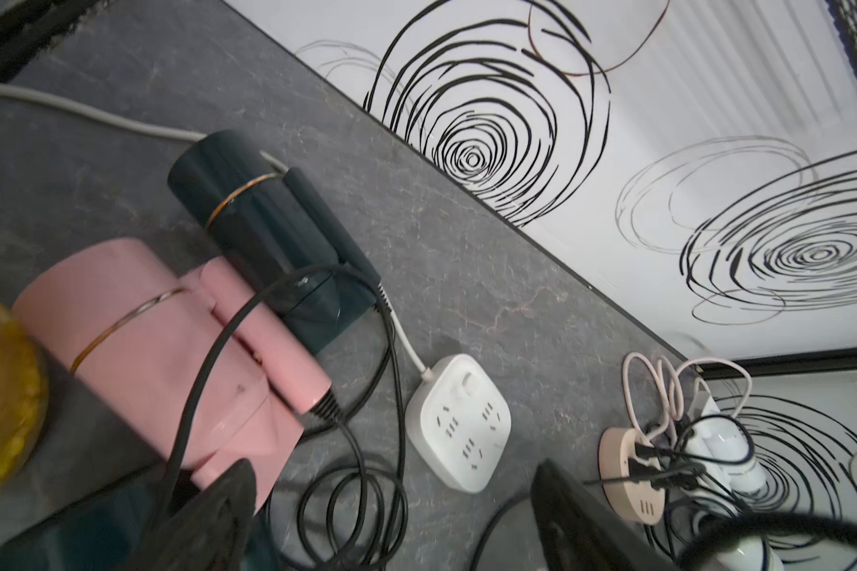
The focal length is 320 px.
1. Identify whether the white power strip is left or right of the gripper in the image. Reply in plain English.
Going by the photo, right.
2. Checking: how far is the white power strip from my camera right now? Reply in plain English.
The depth is 300 mm.
